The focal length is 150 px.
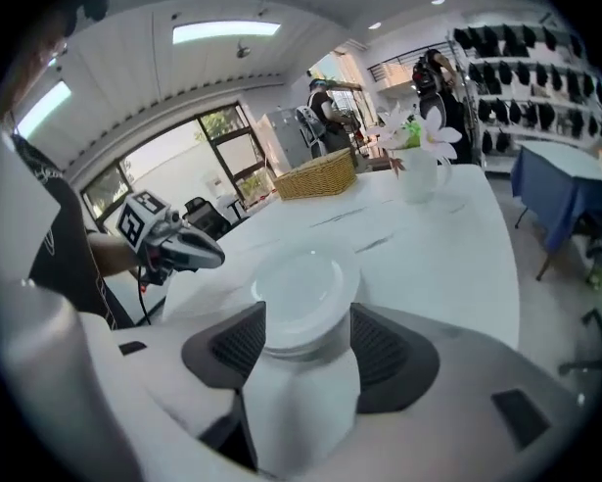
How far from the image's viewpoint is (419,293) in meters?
0.111

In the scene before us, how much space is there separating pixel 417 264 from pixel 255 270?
0.229 metres

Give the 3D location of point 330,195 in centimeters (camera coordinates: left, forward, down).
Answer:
(-8.5, 41.0, -13.2)

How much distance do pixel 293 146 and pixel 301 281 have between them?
3093mm

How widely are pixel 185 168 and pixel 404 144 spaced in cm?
330.0

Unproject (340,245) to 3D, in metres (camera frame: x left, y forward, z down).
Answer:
(-0.057, 0.209, 0.007)

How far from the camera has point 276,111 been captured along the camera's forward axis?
88.60 inches

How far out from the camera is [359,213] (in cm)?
26.6

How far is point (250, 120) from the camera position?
2531 mm

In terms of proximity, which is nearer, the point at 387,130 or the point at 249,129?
the point at 387,130

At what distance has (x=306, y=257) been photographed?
8.88 inches

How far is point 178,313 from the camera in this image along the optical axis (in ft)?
0.809

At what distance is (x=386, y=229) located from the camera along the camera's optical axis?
0.651 feet

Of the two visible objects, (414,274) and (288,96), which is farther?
(288,96)

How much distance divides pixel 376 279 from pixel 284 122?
3275 millimetres

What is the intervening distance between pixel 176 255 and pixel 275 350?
20.7 centimetres

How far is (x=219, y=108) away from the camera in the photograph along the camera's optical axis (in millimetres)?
2185

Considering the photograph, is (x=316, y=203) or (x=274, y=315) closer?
(x=274, y=315)

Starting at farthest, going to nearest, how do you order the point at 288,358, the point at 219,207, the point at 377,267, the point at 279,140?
the point at 279,140
the point at 219,207
the point at 377,267
the point at 288,358

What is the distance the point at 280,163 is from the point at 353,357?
3.219m

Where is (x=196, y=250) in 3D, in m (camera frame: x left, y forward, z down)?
(0.175, 0.218, 0.017)

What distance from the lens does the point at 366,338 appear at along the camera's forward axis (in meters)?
0.070

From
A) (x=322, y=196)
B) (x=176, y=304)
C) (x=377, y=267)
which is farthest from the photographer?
(x=322, y=196)
